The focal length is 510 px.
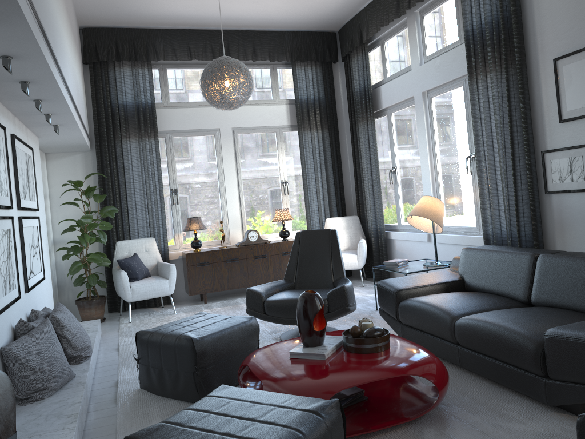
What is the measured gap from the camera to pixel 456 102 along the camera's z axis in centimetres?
485

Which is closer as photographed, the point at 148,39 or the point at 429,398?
the point at 429,398

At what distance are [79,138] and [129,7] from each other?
1566mm

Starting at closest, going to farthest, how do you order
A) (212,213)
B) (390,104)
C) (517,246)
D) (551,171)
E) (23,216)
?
(23,216) < (551,171) < (517,246) < (390,104) < (212,213)

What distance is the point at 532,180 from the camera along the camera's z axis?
388cm

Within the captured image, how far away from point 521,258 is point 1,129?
11.0 ft

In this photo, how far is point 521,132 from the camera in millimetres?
3950

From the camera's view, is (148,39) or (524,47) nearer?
(524,47)

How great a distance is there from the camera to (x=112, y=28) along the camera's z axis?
5.87 m

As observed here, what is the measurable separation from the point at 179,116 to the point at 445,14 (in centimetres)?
327

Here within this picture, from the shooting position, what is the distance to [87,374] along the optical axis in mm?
3084

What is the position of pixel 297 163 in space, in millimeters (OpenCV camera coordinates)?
(65, -471, 6733)

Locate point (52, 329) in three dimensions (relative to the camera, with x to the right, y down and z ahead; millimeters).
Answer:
(-1437, 781, 3036)

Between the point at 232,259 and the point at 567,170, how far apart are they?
3610mm

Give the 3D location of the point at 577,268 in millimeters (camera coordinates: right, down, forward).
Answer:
(1584, 387, 2809)

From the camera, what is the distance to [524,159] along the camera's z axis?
13.0ft

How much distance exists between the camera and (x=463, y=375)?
2869 millimetres

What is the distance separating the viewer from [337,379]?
7.33 ft

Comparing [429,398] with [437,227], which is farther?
[437,227]

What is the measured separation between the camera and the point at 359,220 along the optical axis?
6.49 m

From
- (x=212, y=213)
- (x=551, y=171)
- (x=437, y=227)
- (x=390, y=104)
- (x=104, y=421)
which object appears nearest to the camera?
(x=104, y=421)

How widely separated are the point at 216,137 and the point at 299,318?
415cm

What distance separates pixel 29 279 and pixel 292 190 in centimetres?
370
